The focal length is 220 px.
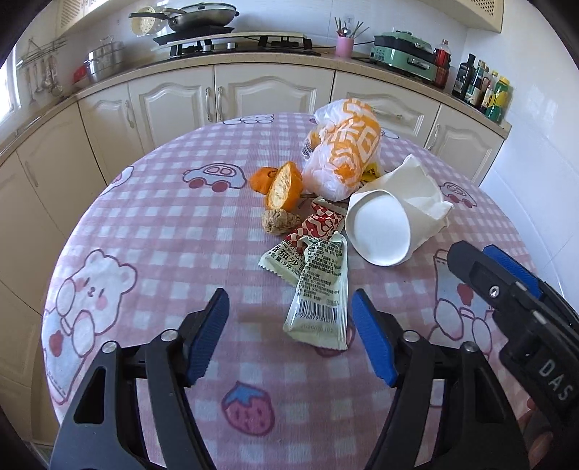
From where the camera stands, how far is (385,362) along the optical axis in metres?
0.067

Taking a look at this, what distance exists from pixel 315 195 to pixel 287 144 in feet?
0.384

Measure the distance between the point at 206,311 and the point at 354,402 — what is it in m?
0.092

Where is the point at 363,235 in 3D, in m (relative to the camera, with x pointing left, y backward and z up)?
(-0.052, -0.151, 0.000)

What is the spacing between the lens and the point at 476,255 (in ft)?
0.268

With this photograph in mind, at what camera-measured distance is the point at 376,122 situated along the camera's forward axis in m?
0.182

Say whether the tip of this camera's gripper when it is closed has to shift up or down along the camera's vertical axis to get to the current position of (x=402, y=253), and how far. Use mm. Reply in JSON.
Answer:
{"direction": "up", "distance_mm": 24}

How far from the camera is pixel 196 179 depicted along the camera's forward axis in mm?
202

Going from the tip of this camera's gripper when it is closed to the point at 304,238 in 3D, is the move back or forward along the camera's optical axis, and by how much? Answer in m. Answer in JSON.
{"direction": "forward", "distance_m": 0.019}

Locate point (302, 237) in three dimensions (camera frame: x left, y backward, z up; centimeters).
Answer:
(-0.8, -15.0, -0.1)

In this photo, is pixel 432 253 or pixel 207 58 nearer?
pixel 432 253

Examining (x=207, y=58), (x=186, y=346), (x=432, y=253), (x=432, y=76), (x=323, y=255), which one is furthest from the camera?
(x=432, y=76)

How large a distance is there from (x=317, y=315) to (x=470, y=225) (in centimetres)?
21.3

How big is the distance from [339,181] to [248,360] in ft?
0.426

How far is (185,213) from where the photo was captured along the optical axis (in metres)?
0.173

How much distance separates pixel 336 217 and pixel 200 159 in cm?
16.3

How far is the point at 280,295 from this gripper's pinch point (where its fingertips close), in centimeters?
0.7

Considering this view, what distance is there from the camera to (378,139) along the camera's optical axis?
182 millimetres

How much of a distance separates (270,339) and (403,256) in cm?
9.4

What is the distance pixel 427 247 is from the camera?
170mm

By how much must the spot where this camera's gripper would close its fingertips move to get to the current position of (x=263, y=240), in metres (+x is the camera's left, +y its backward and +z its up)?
(0.018, -0.031, 0.031)

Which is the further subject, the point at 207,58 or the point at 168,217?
the point at 207,58

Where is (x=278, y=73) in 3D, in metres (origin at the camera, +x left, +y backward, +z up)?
(0.036, -0.584, 0.521)

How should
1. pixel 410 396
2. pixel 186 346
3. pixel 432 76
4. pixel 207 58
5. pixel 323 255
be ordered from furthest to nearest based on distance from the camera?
pixel 432 76 > pixel 207 58 > pixel 323 255 > pixel 186 346 > pixel 410 396

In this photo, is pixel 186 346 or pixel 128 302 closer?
pixel 186 346

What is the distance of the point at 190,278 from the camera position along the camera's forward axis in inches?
5.35

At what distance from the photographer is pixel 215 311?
9.6 centimetres
